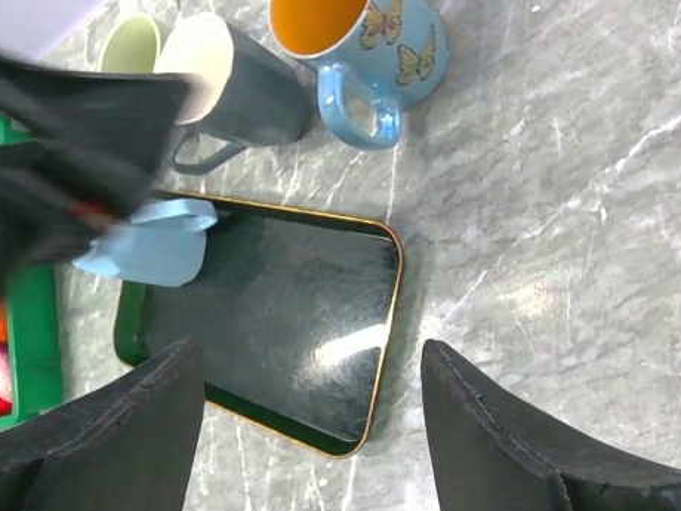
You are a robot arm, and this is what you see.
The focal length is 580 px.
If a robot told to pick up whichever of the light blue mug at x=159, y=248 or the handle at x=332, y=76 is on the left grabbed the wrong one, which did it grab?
The handle.
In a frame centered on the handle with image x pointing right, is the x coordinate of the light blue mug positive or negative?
Negative.
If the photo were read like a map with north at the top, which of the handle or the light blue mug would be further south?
The light blue mug.
